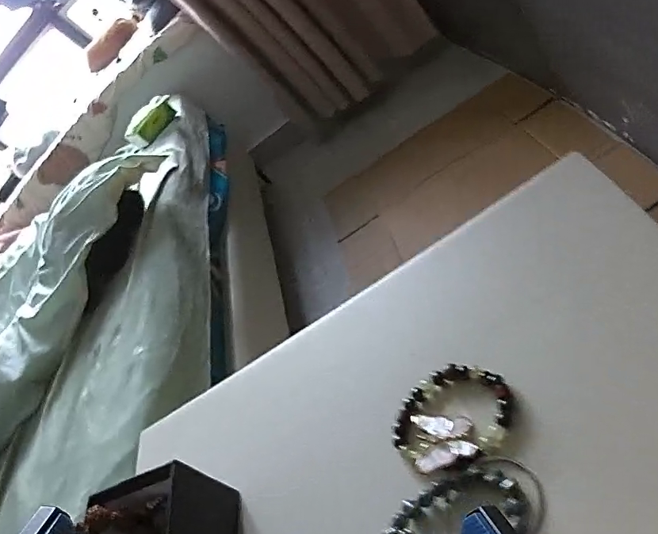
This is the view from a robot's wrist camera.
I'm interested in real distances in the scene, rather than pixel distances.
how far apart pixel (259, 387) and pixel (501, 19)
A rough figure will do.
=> 110 cm
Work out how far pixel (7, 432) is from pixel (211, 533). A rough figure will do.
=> 60 cm
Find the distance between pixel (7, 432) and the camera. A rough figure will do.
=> 64 cm
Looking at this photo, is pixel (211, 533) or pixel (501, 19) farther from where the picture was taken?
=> pixel (501, 19)
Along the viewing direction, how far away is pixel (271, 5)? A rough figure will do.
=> 133 cm
